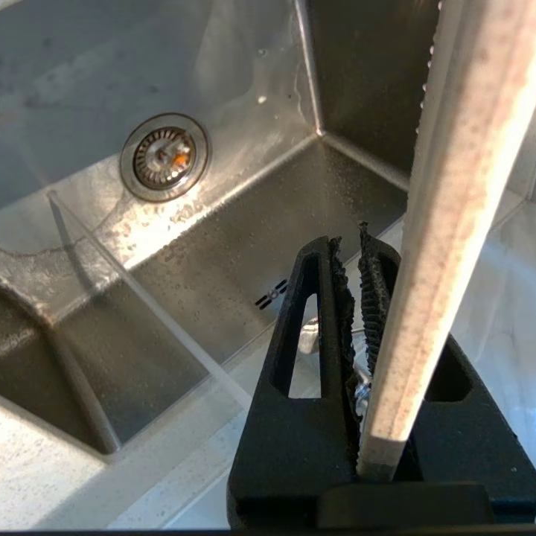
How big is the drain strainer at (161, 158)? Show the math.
Actual span ≈ 11.7 cm
Opposite edges: (130, 190), (196, 124)
Span in pixels = sqrt((196 - 130)^2 + (190 - 124)^2) = 93 px
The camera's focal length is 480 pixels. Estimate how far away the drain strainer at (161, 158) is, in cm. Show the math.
Distance from the camera = focal length * actual span / span in pixels = 480 * 11.7 / 93 = 60.4 cm
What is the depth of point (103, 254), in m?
0.60
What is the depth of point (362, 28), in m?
0.55
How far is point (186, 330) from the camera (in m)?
0.59
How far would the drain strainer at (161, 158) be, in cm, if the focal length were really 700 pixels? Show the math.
Distance from the camera = focal length * actual span / span in pixels = 700 * 11.7 / 93 = 88.1 cm
